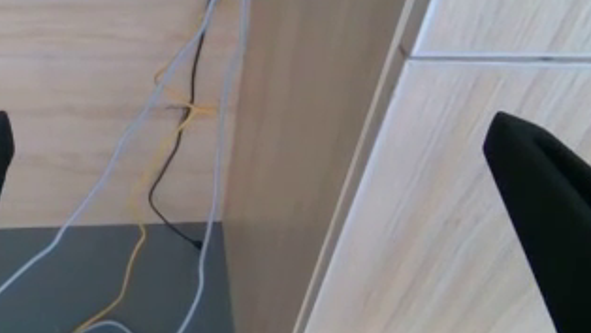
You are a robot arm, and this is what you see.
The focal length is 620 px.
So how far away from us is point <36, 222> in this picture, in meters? 1.192 m, roughly.
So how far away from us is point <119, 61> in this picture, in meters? 0.956 m, roughly.
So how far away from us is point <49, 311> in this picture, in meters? 1.095 m, roughly.
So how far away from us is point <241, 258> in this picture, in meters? 1.017 m, roughly.
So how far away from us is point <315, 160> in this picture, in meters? 0.583 m, roughly.
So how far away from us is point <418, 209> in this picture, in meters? 0.529 m, roughly.
